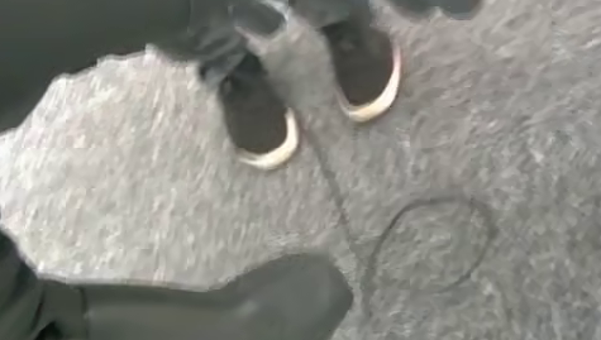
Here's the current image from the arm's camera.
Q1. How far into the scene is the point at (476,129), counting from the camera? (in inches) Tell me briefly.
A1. The point at (476,129) appears at a camera distance of 19.8 in.

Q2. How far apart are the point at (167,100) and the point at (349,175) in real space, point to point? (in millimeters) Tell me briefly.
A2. A string stretched from the point at (167,100) to the point at (349,175) would measure 289 mm.

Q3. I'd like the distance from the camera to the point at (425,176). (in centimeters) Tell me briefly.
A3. Along the camera's viewing axis, the point at (425,176) is 50.4 cm out.

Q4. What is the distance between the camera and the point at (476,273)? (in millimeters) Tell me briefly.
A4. The point at (476,273) is at a depth of 446 mm.

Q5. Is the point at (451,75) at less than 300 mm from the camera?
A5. nope

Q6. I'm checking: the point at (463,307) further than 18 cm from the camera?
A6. yep

